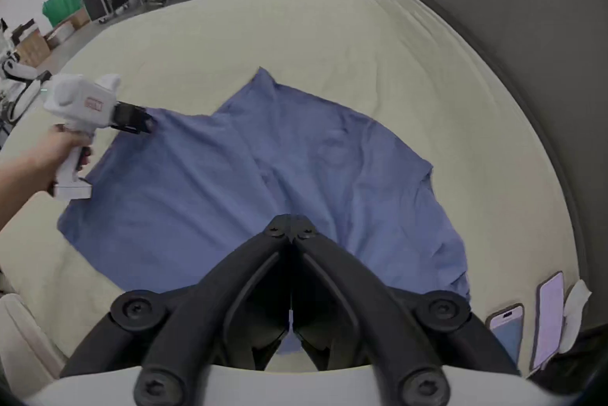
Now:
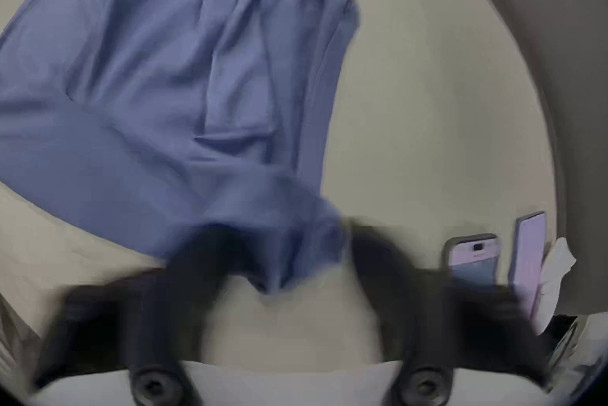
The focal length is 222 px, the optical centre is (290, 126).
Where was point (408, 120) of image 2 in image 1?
[465, 260]
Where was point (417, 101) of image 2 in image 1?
[470, 245]
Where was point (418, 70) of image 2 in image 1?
[470, 221]
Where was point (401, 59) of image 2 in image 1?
[459, 218]
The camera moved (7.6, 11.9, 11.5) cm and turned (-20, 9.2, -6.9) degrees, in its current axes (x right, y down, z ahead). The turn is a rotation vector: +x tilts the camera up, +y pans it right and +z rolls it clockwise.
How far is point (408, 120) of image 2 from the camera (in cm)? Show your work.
Match in image 1: (465, 260)
Lens distortion: too large to triangulate
Depth ≈ 16.1 cm
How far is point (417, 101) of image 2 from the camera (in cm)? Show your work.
Match in image 1: (470, 245)
Lens distortion: too large to triangulate
Depth ≈ 16.8 cm
